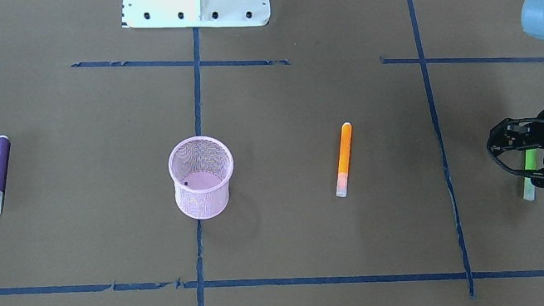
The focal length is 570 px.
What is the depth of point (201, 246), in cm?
85.6
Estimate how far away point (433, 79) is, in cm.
100.9
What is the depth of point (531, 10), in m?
0.775
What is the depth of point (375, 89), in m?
0.993
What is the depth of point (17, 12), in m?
1.021
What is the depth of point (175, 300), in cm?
82.0
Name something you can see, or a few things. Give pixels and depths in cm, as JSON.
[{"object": "orange highlighter pen", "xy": [345, 160], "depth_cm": 92.1}, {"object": "purple highlighter pen", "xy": [2, 150], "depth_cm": 89.9}]
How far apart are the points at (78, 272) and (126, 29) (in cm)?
45.3
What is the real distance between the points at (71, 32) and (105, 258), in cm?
43.5
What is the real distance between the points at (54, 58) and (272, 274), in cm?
53.1
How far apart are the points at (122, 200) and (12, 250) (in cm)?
17.6
